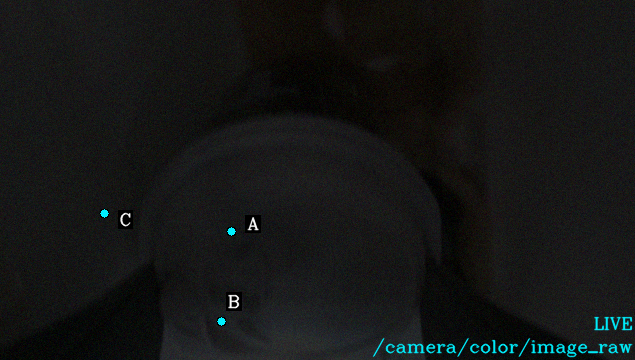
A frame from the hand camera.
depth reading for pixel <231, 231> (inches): 5.3
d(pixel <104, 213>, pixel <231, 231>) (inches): 6.1
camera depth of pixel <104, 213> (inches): 10.3
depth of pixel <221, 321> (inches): 5.7
